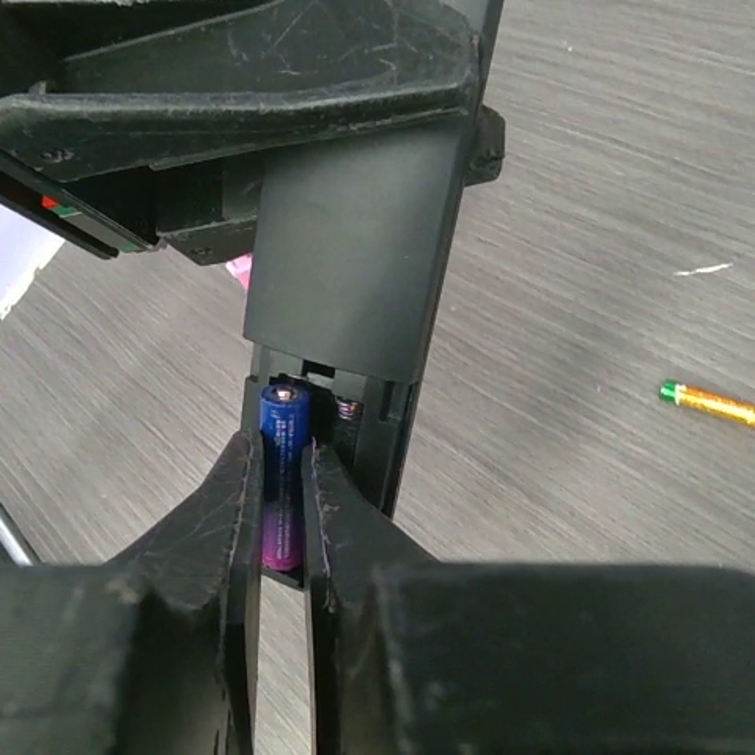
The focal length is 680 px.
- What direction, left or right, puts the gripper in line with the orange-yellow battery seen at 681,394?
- Right.
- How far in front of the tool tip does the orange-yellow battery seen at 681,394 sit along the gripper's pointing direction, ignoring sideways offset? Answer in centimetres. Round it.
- 12 centimetres.
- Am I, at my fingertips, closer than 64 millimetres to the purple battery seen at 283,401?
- Yes.
